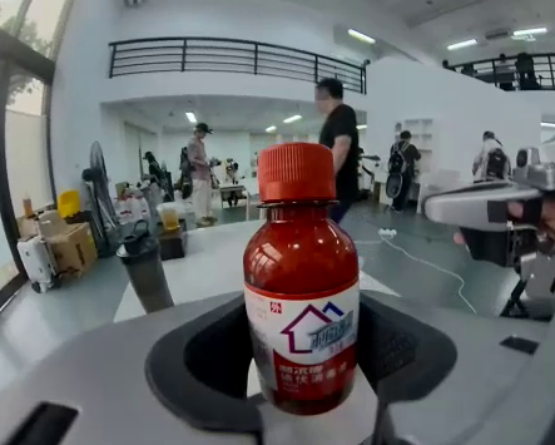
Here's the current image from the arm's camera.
### depth of the small bottle located at (302,317)
A rough figure will do. Reply in plain English.
8cm.

### Tell me the distance from the viewpoint to the surface at (242,59). A rough figure will do. Reply in plain English.
It's roughly 323cm from the lens.

### I'd like the distance from the camera to the surface at (351,223). A rough figure will do. Reply in plain English.
Its depth is about 301cm.

### How far does the surface at (382,237) lie from the point of view of this shot? A rough figure will do. Reply in plain English.
245cm.

### Please report the distance between the lens and the surface at (316,48). A rough figure will do. Reply in plain English.
About 361cm.

### What distance is the surface at (227,31) from the camera at? A rough figure will do. Reply in plain English.
Looks like 290cm.

### What's the range from the camera to the surface at (434,162)? A rough figure will do. Reply in plain English.
Somewhere near 290cm.

